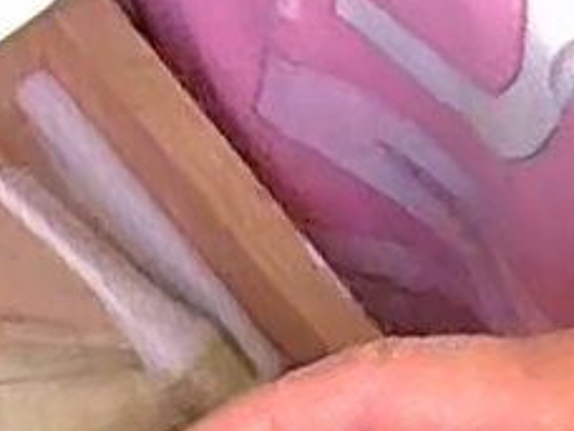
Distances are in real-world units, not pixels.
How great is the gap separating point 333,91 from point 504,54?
0.08 meters

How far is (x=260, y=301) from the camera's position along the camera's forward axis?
0.45 metres

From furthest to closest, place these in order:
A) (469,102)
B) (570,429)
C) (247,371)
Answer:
(247,371) > (469,102) > (570,429)

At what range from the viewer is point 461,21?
0.36 metres

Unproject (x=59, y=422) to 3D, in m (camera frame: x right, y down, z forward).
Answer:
(-0.077, 0.070, 0.491)

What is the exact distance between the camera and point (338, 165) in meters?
0.43

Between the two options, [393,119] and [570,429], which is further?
[393,119]

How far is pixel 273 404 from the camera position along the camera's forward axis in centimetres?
25.6

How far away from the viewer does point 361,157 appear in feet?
1.40

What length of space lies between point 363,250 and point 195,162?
0.187 feet

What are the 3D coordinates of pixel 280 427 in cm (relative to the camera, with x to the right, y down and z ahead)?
(-0.1, 3.7, 25.5)

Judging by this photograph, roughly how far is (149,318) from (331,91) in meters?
0.10

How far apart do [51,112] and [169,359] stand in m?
0.09

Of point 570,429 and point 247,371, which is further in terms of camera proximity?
point 247,371

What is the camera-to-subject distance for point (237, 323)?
463 millimetres

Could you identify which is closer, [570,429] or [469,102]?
[570,429]

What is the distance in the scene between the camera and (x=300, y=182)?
0.44m

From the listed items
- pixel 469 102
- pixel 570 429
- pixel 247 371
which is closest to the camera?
pixel 570 429

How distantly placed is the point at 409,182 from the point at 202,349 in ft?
0.31

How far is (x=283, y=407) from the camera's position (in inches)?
10.06

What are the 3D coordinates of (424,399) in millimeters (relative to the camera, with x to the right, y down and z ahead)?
(24, 32, 248)

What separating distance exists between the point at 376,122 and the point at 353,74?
0.01 meters

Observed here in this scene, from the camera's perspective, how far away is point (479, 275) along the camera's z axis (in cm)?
41.4
